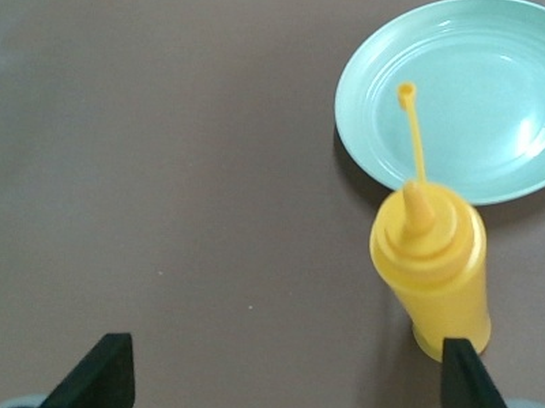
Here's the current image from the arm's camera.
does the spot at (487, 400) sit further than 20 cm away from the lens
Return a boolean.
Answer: False
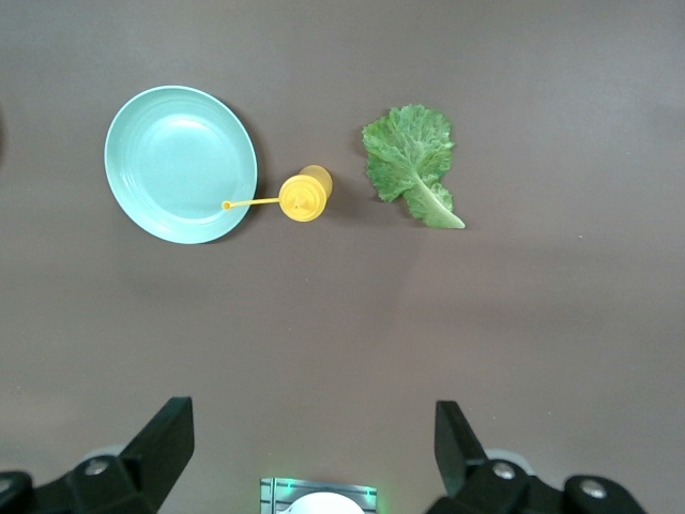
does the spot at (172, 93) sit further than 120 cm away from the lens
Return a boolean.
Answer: False
